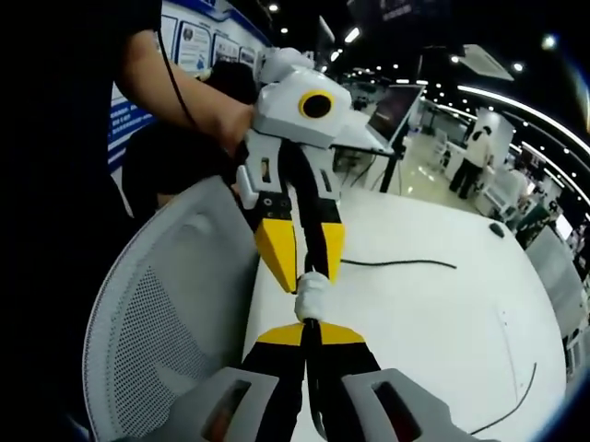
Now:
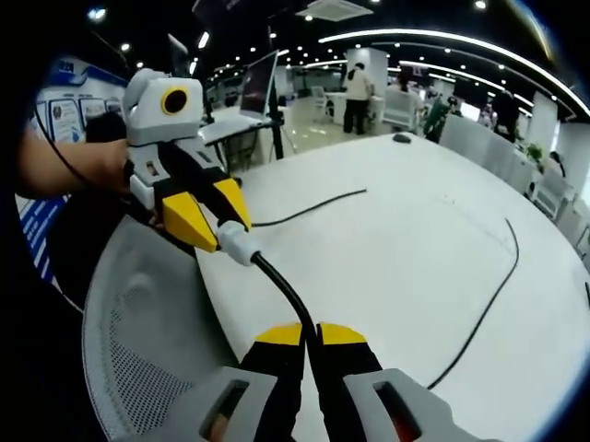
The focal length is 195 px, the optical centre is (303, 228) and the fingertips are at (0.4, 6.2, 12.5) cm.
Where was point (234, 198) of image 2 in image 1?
[333, 248]
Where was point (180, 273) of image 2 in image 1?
[239, 254]
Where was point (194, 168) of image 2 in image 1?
[310, 191]
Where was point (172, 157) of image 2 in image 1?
[292, 166]
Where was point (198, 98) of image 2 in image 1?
[342, 113]
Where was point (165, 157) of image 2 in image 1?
[284, 162]
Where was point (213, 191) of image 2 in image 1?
[317, 229]
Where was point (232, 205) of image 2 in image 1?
[327, 256]
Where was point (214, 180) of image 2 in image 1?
[324, 219]
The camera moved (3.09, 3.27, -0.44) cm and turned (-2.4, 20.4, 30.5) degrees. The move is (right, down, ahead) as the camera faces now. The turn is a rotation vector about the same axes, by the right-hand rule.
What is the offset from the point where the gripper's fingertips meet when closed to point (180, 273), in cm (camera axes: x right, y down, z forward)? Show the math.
In image 1: (239, 254)
Lens distortion: too large to triangulate
Depth by eye ≈ 27.6 cm
Right of the camera ≈ -20.8 cm
Down from the camera ≈ 7.6 cm
From the fingertips = (right, down, depth) - fingertips = (-20.8, 7.6, 27.6) - (0.4, 6.2, 12.5) = (-21.2, 1.4, 15.1) cm
Between the fingers? no
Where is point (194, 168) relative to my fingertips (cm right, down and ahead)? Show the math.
In image 1: (310, 191)
Lens distortion: too large to triangulate
Depth by eye ≈ 14.6 cm
Right of the camera ≈ -9.6 cm
Down from the camera ≈ -5.4 cm
From the fingertips = (right, down, depth) - fingertips = (-9.6, -5.4, 14.6) - (0.4, 6.2, 12.5) = (-10.0, -11.6, 2.1) cm
Between the fingers? no
